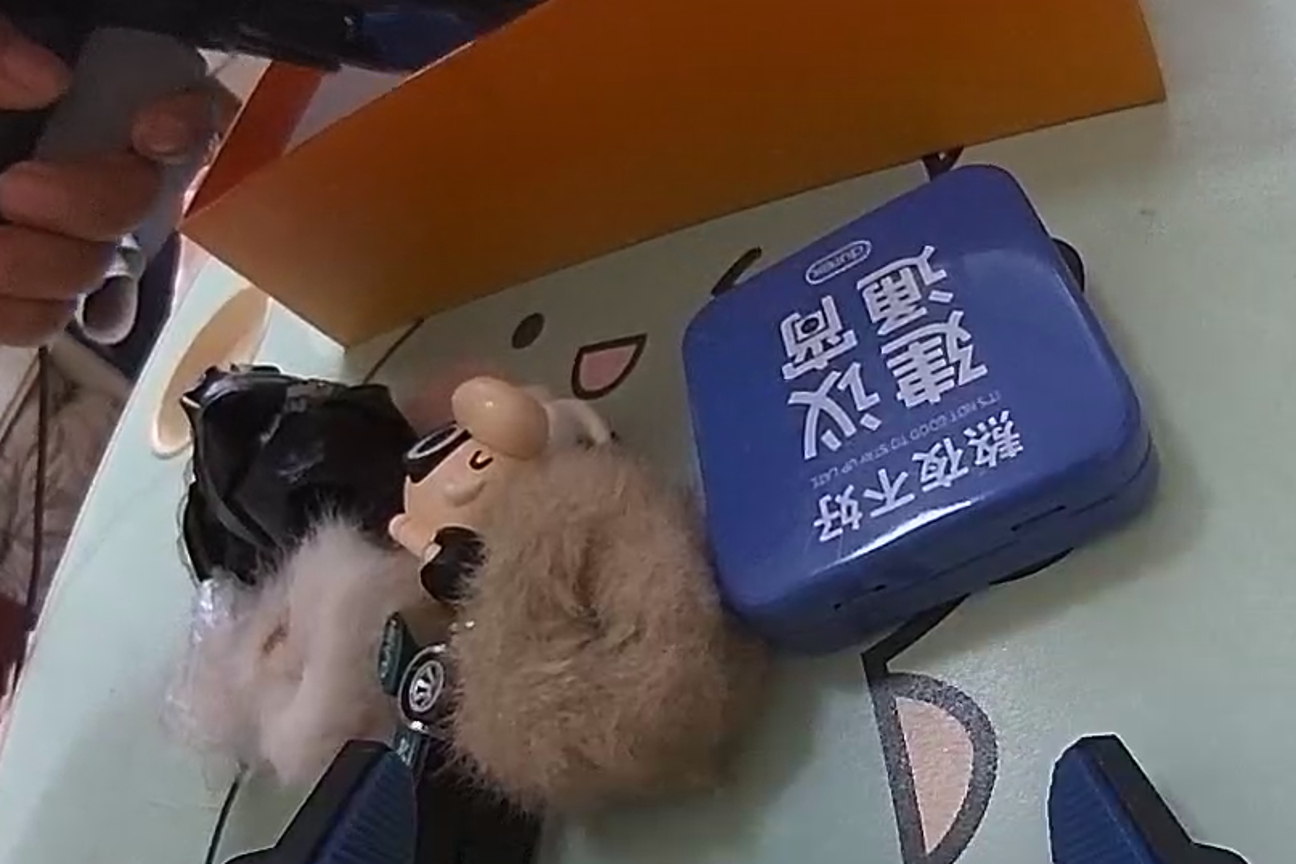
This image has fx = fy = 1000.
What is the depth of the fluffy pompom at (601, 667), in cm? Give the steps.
True span ≈ 5.2 cm
Edges: (549, 812), (667, 484)
Span in the image = √((667 − 549)² + (812 − 484)²) = 349 px
Depth = focal length × true span ÷ span in the image = 1000 × 5.2 ÷ 349 = 14.9 cm
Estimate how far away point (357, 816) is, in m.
0.097
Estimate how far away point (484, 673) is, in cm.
14.7
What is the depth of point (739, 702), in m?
0.153
